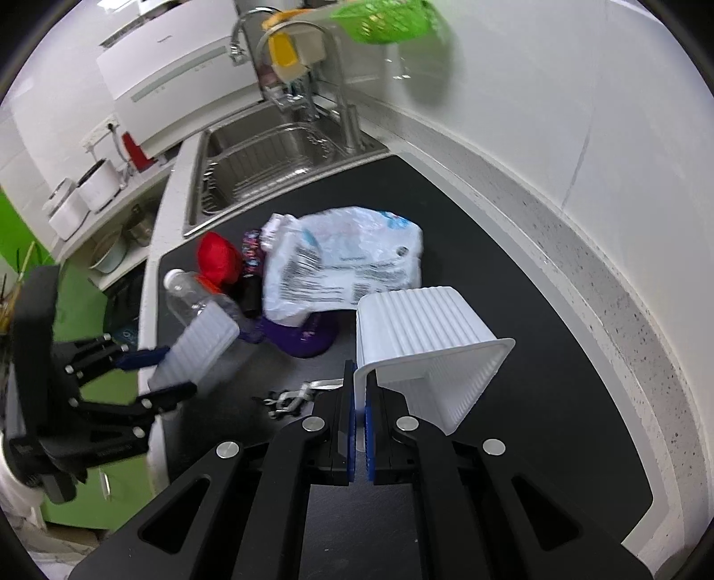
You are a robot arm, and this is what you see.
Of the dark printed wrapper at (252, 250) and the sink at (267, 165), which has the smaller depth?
dark printed wrapper

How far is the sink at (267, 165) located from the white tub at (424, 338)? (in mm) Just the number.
748

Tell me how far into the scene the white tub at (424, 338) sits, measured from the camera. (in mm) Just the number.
102

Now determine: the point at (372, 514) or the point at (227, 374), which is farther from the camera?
point at (227, 374)

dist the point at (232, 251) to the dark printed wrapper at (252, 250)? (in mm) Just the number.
39

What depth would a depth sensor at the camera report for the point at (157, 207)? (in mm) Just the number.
1116

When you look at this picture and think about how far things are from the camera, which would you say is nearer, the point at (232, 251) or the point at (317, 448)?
point at (317, 448)

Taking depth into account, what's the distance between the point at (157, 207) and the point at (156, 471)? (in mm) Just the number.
1444

